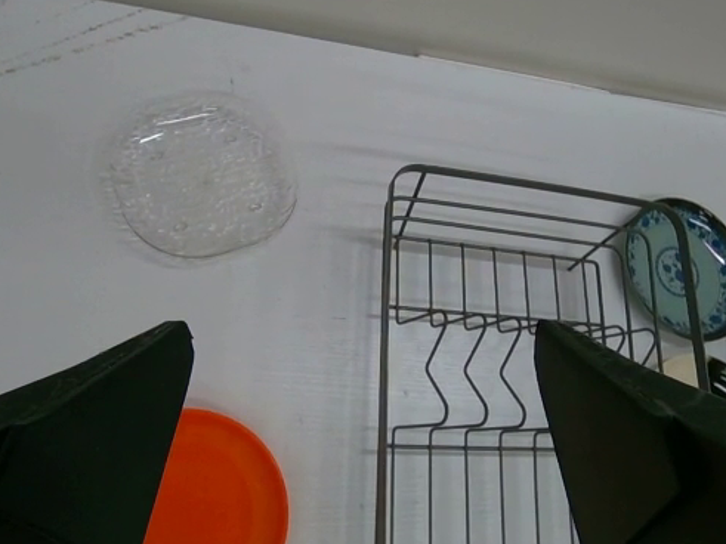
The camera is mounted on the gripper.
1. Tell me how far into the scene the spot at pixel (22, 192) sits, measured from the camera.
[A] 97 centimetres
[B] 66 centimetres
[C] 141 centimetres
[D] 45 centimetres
[D] 45 centimetres
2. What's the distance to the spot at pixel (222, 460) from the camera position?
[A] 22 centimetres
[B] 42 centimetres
[B] 42 centimetres
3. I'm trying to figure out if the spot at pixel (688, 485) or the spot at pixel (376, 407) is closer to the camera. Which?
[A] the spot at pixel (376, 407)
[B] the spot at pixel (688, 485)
[B] the spot at pixel (688, 485)
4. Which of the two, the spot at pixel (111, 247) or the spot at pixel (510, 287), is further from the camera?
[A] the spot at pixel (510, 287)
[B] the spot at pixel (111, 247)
[A] the spot at pixel (510, 287)
